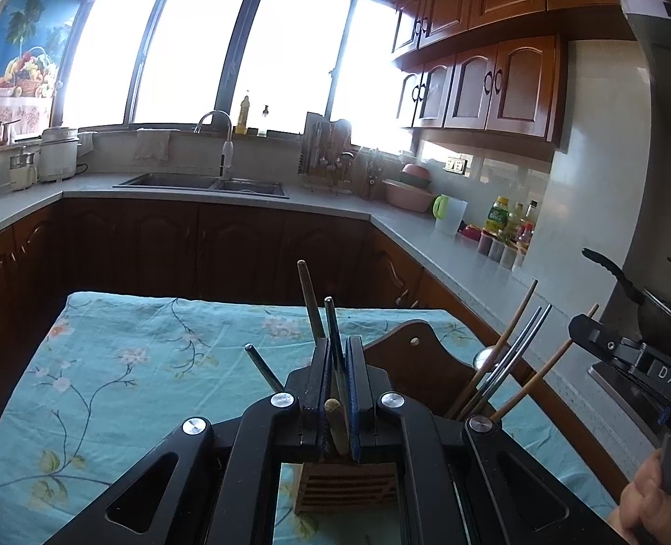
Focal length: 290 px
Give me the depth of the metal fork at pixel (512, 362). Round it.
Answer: 18 cm or so.
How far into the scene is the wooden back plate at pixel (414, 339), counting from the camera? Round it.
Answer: I'd estimate 20 cm.
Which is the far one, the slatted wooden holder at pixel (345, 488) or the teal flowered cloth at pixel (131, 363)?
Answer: That's the teal flowered cloth.
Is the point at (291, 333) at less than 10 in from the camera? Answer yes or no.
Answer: no
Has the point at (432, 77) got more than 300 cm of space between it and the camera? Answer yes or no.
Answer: no
